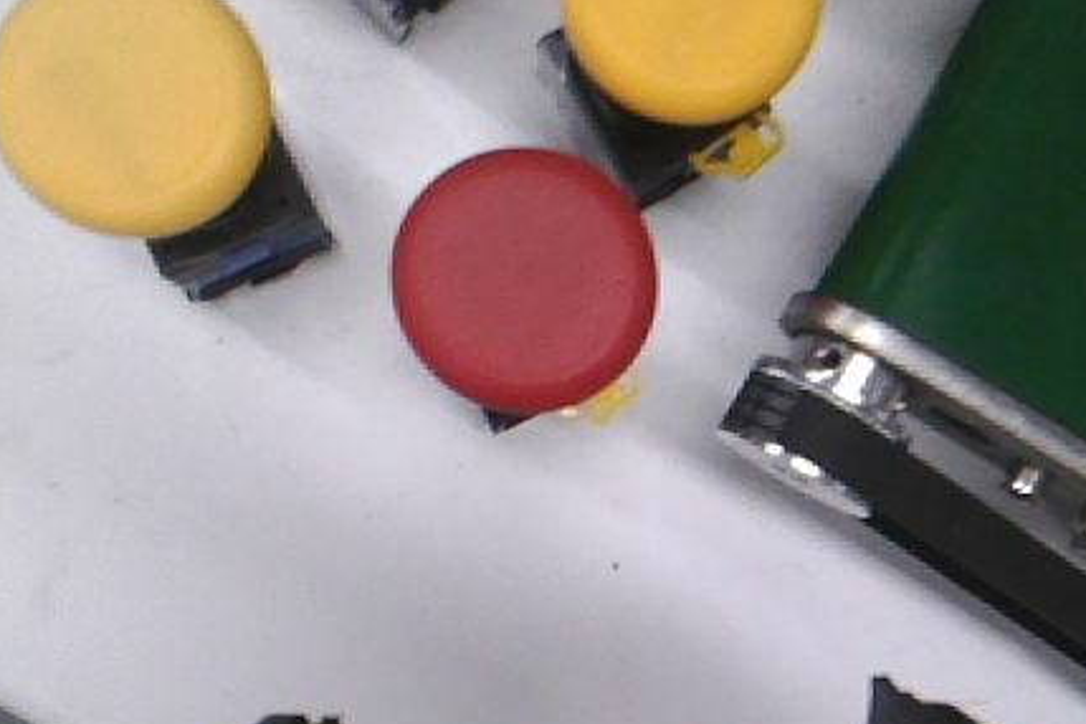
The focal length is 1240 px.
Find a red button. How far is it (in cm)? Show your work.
Pixel: (525, 256)
Opposite edges: (432, 185), (620, 373)
Apparent size = sqrt((620 - 432)^2 + (373 - 185)^2) = 266 px
True size ≈ 3.7 cm
Depth = focal length * true size / apparent size = 1240 * 3.7 / 266 = 17.2 cm
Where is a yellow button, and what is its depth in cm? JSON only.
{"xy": [130, 102], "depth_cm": 17.1}
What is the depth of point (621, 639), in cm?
25.4
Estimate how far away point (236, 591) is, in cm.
24.7
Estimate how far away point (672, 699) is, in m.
0.26
